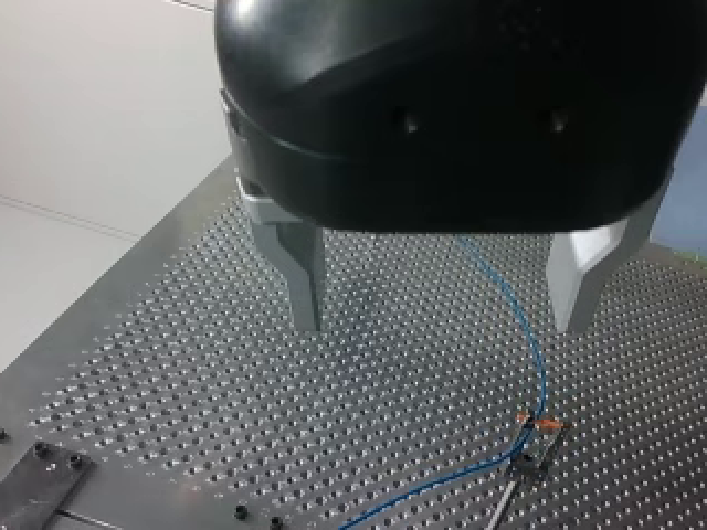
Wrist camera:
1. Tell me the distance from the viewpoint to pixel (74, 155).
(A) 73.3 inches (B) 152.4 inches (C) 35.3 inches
(A) 73.3 inches
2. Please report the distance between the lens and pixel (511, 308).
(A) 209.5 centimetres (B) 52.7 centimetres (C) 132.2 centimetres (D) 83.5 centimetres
(D) 83.5 centimetres
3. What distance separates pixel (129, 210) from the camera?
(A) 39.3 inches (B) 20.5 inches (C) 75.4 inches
(C) 75.4 inches
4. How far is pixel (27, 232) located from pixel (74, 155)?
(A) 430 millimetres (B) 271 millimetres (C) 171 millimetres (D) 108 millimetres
(B) 271 millimetres
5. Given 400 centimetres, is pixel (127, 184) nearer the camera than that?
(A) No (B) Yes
(B) Yes
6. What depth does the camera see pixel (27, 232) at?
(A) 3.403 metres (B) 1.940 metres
(B) 1.940 metres
